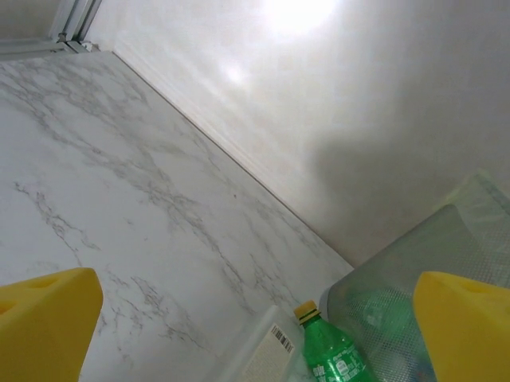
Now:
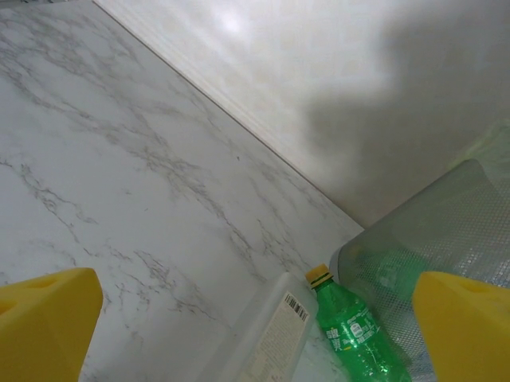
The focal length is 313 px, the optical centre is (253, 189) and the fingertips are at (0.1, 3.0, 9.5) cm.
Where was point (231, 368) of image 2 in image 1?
out of view
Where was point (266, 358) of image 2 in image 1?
out of view
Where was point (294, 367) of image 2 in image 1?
out of view
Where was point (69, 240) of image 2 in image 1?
[73, 263]
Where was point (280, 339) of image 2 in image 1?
[264, 368]
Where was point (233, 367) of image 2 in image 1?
out of view
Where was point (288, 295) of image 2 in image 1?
[274, 327]
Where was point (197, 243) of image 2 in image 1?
[191, 274]
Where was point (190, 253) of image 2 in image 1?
[183, 283]
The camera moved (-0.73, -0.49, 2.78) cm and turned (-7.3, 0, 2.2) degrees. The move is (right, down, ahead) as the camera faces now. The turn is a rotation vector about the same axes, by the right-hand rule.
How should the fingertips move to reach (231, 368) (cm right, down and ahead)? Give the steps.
In image 1: out of view, so can't triangulate
Estimated depth ~ 22.0 cm
Right of the camera ~ -1.6 cm
Down from the camera ~ 12.8 cm
Offset = (right, down, depth) - fingertips = (-1.6, 12.8, 22.0) - (0.1, 3.0, 9.5) = (-1.7, 9.8, 12.5) cm
Would closing now pinch that exact spot? no
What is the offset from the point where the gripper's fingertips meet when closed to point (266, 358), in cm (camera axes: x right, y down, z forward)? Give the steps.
In image 1: out of view, so can't triangulate
Estimated depth ~ 24.0 cm
Right of the camera = (x - centre x) * depth / focal length = (266 - 253) * 24.0 / 313 = 1.0 cm
Down from the camera = (y - centre y) * depth / focal length = (358 - 189) * 24.0 / 313 = 13.0 cm
Offset = (right, down, depth) - fingertips = (1.0, 13.0, 24.0) - (0.1, 3.0, 9.5) = (0.9, 10.0, 14.5) cm
Would closing now pinch that exact spot? no
